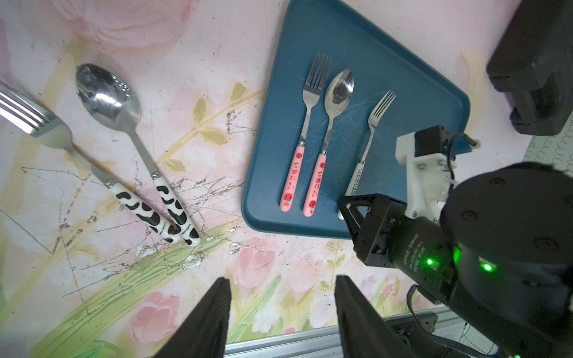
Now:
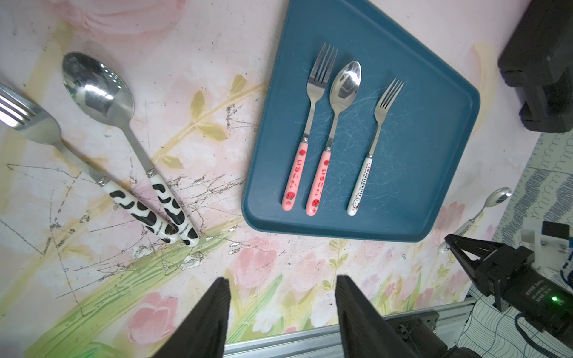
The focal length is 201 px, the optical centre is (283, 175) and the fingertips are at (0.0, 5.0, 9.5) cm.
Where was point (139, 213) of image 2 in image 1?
[143, 214]
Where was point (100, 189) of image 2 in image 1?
[107, 190]
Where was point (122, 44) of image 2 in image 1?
[130, 56]
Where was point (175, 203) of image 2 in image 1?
[178, 204]
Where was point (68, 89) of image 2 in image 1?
[80, 98]
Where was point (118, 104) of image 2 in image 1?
[125, 111]
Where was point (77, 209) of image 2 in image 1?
[85, 210]
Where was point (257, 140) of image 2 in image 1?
[256, 144]
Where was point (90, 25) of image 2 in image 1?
[101, 38]
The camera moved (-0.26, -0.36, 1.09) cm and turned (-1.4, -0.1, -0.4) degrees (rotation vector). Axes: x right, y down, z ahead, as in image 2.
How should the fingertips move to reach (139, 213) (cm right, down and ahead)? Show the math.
In image 1: (143, 214)
Lens distortion: small
With the camera's turn undone = (143, 214) rotated by (1.4, 0.1, 0.4) degrees = (144, 208)
Shift in x = 144 - 139 = 5 px, too small to triangulate
Estimated depth: about 19.1 cm
Right of the camera = (x - centre x) * depth / focal length = (139 - 283) * 19.1 / 201 = -13.7 cm
Down from the camera = (y - centre y) * depth / focal length = (213 - 175) * 19.1 / 201 = 3.6 cm
From the fingertips = (right, down, depth) - fingertips = (-13.7, 3.6, 19.1) - (0.0, 5.0, 9.5) = (-13.7, -1.4, 9.6) cm
Would the fingertips close on that exact spot? no
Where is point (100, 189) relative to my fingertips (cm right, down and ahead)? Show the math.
In image 1: (107, 190)
Lens distortion: small
With the camera's turn undone = (107, 190) rotated by (1.4, 0.1, 0.4) degrees = (108, 184)
Shift in x = 108 - 100 = 8 px, too small to triangulate
Estimated depth: about 18.5 cm
Right of the camera = (x - centre x) * depth / focal length = (100 - 283) * 18.5 / 201 = -16.8 cm
Down from the camera = (y - centre y) * depth / focal length = (189 - 175) * 18.5 / 201 = 1.3 cm
From the fingertips = (right, down, depth) - fingertips = (-16.8, 1.3, 18.5) - (0.0, 5.0, 9.5) = (-16.8, -3.7, 9.0) cm
Would the fingertips close on that exact spot? no
